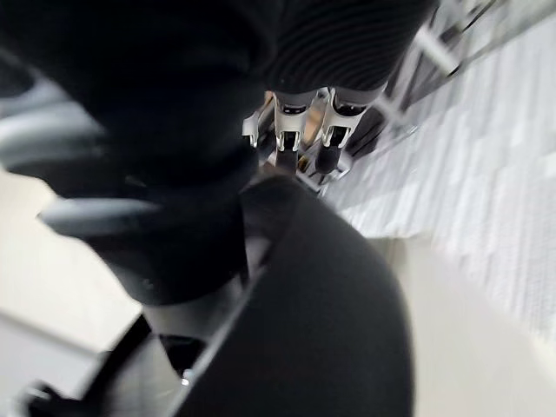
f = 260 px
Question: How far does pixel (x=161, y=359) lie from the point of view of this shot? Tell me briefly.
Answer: From where the picture was taken, pixel (x=161, y=359) is about 0.161m away.

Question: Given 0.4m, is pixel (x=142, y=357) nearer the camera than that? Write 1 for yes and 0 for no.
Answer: 1

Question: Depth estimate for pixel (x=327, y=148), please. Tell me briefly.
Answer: The distance between the lens and pixel (x=327, y=148) is 0.170m.

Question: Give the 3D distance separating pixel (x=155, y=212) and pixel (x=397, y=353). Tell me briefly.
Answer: Straight-line distance, pixel (x=155, y=212) to pixel (x=397, y=353): 0.085m.

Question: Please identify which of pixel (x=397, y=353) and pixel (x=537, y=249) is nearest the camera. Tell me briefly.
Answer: Between pixel (x=537, y=249) and pixel (x=397, y=353), the nearer to the camera turns out to be pixel (x=397, y=353).

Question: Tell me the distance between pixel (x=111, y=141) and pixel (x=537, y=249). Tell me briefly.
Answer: The segment joining pixel (x=111, y=141) and pixel (x=537, y=249) has a length of 0.778m.

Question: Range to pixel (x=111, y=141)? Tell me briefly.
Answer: Looking through the camera, pixel (x=111, y=141) is about 0.044m away.

